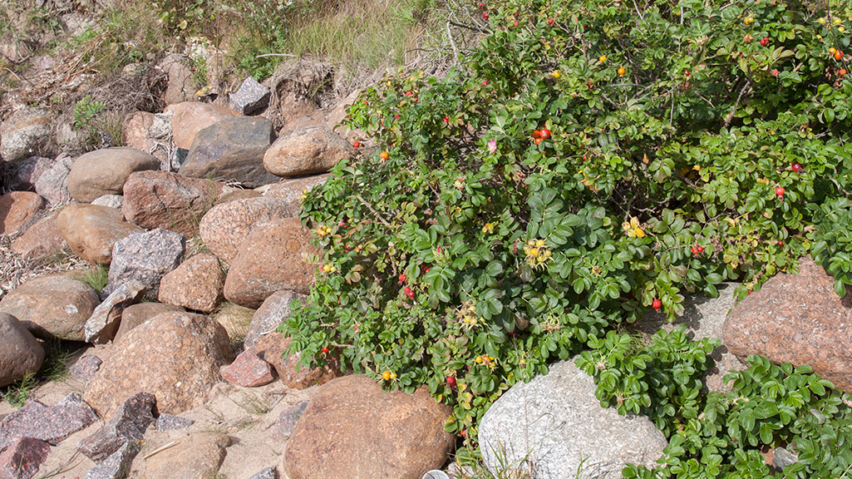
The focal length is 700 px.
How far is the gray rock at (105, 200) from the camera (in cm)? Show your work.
Endpoints: (92, 201), (121, 206)
Actual span: about 23.8 cm
Apparent span = sqrt((121 - 92)^2 + (206 - 201)^2) = 29 px
Depth = focal length * actual span / apparent span = 700 * 23.8 / 29 = 574.5 cm
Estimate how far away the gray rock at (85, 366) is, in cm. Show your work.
Endpoints: (92, 354), (77, 379)
Actual span: about 16.8 cm
Apparent span = sqrt((92 - 77)^2 + (379 - 354)^2) = 29 px
Depth = focal length * actual span / apparent span = 700 * 16.8 / 29 = 405.5 cm
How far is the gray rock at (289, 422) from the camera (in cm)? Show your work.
Endpoints: (301, 401), (279, 440)
Actual span: about 20.5 cm
Apparent span = sqrt((301 - 279)^2 + (440 - 401)^2) = 45 px
Depth = focal length * actual span / apparent span = 700 * 20.5 / 45 = 318.9 cm
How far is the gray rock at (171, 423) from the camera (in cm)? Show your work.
Endpoints: (155, 421), (192, 423)
Actual span: about 18.2 cm
Apparent span = sqrt((192 - 155)^2 + (423 - 421)^2) = 37 px
Depth = focal length * actual span / apparent span = 700 * 18.2 / 37 = 344.3 cm
